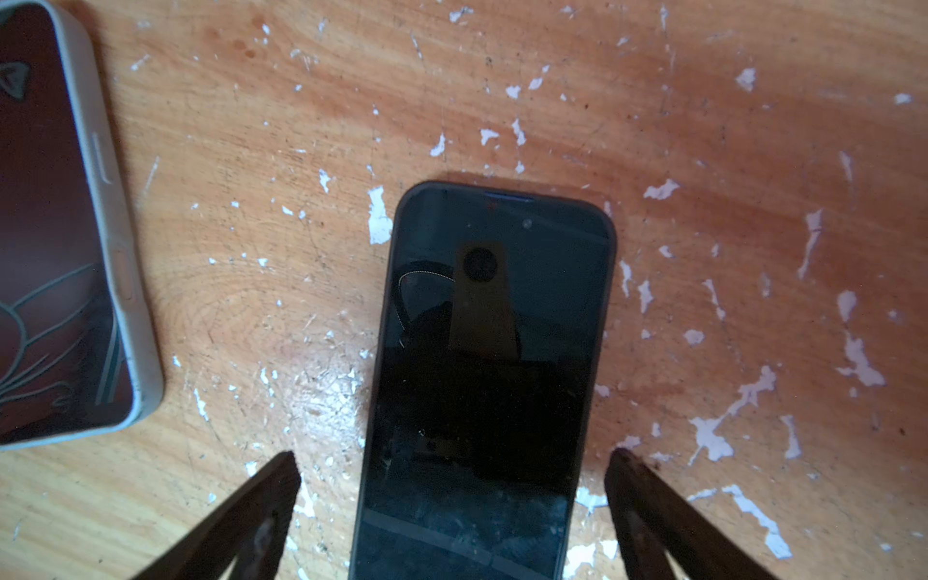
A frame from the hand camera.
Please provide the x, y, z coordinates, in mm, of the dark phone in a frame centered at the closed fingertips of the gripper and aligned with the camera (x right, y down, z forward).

[14, -25, 16]

